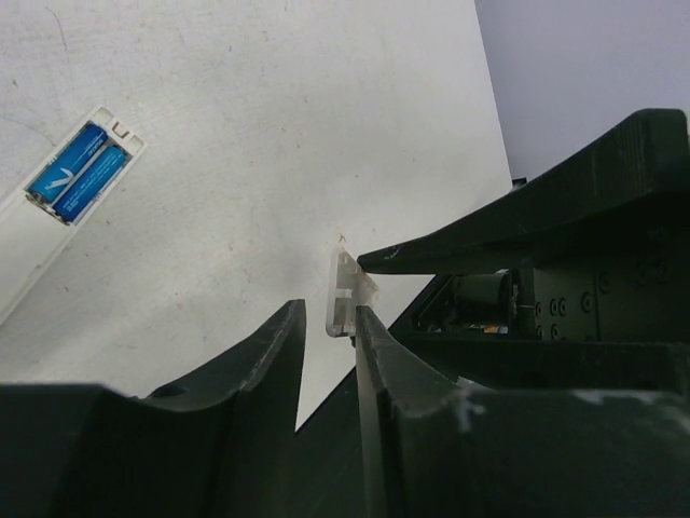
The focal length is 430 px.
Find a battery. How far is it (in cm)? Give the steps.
Position in the image: (92, 137)
Edge pixels: (36, 199), (102, 129)
Size in the image = √((102 − 36)² + (199 − 129)²) = 96 px
Real size ≈ 4.4 cm
Depth = focal length × real size / size in the image = 430 × 4.4 / 96 = 19.7 cm
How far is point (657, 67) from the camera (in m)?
0.530
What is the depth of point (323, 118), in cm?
35.3
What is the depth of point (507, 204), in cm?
13.7
